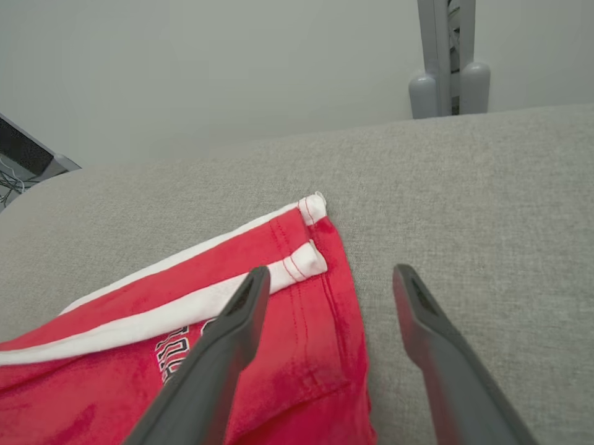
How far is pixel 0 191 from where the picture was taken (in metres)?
1.400

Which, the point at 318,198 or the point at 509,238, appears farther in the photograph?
the point at 318,198

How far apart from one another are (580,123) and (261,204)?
0.680ft

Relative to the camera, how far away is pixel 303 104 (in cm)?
55.8

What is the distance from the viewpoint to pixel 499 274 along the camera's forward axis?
127 mm

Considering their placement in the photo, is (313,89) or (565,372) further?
(313,89)

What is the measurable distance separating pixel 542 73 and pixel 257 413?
525 millimetres

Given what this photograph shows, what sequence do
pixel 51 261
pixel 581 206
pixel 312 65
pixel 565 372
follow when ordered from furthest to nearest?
pixel 312 65
pixel 51 261
pixel 581 206
pixel 565 372

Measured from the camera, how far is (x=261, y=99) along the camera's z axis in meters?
0.578

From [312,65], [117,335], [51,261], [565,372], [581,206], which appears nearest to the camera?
[565,372]

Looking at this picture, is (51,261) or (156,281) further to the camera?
(51,261)

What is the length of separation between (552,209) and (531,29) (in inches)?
14.33

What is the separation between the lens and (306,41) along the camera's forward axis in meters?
0.464

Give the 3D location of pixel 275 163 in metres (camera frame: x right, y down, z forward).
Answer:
(-0.018, -0.049, 0.264)

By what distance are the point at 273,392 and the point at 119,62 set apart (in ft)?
2.199

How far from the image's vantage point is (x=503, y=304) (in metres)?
0.119

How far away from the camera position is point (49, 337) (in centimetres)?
18.7

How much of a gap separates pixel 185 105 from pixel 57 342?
0.561m

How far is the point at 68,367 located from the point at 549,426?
9.13 inches

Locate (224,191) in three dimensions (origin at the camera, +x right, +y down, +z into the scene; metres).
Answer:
(-0.060, -0.025, 0.264)

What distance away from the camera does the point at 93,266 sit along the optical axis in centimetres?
27.1

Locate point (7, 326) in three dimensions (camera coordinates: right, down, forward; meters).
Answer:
(-0.248, 0.089, 0.269)

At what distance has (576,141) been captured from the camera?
15.4 centimetres
